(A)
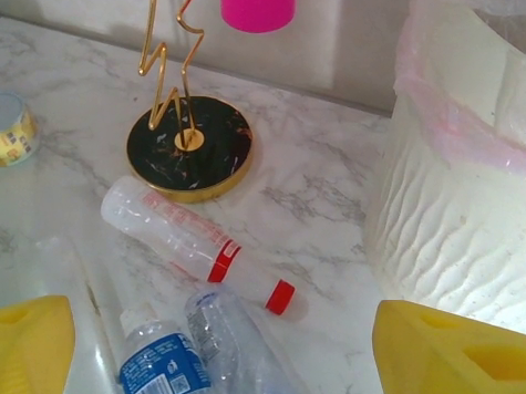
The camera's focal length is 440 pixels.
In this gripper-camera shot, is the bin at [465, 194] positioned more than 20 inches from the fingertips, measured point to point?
No.
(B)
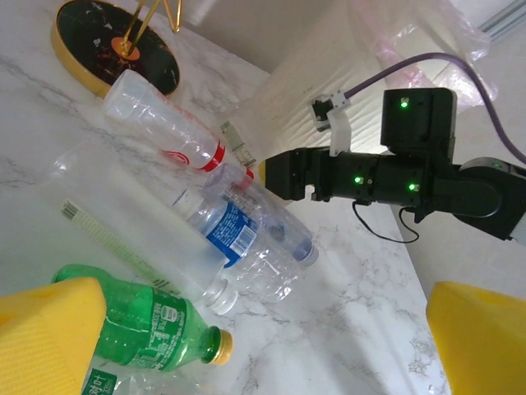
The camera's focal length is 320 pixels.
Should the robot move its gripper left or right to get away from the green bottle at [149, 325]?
Right.
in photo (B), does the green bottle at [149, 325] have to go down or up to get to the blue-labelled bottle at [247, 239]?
Up.
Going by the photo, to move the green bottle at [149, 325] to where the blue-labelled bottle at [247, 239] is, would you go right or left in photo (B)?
Right.
